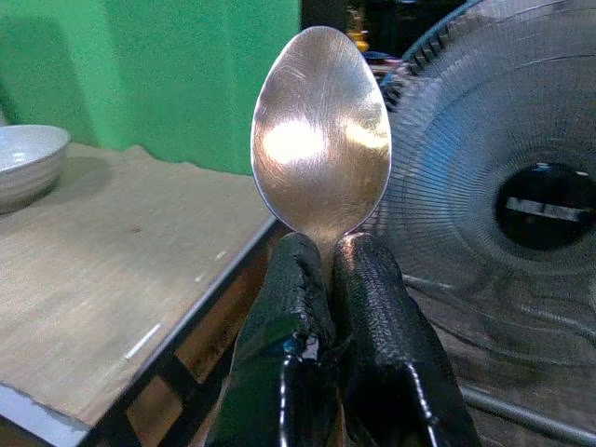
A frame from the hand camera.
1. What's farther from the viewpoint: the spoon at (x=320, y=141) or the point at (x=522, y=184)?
the point at (x=522, y=184)
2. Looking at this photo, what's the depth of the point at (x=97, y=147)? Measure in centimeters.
56.1 cm
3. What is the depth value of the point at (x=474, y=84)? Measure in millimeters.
378 mm
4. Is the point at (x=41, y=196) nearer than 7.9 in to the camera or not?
no
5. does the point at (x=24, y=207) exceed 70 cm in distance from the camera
no
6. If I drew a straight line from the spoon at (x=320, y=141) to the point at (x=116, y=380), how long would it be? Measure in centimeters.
20.5 cm
